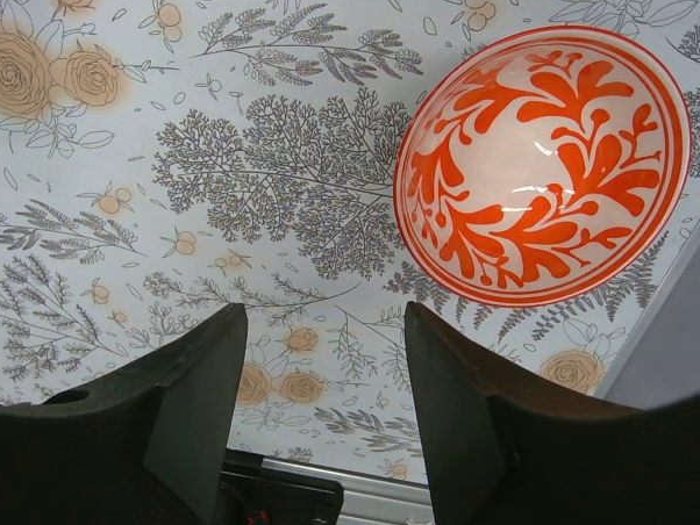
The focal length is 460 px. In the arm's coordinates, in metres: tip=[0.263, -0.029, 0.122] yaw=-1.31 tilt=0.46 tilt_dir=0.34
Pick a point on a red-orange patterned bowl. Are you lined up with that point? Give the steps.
Red-orange patterned bowl: pixel (543, 160)
Spot straight below the gripper: (334, 206)
Error right in the picture ~ 0.100 m
Error up in the picture ~ 0.031 m
Picture right, in the arm's axes = (cos(yaw), sin(yaw)) = (cos(-1.31), sin(-1.31)) = (0.258, -0.966)
Picture up, in the arm's axes = (-sin(yaw), cos(yaw)) = (0.966, 0.258)
Move = error right * picture right + error up * picture up = 0.100 * (0.258, -0.966) + 0.031 * (0.966, 0.258) = (0.056, -0.089) m
New position = tip + move = (0.263, -0.029) + (0.056, -0.089) = (0.319, -0.118) m
Distance to move = sqrt(0.056**2 + (-0.089)**2) = 0.105 m
Lined up (within 0.02 m)? 0.105 >= 0.02, so no
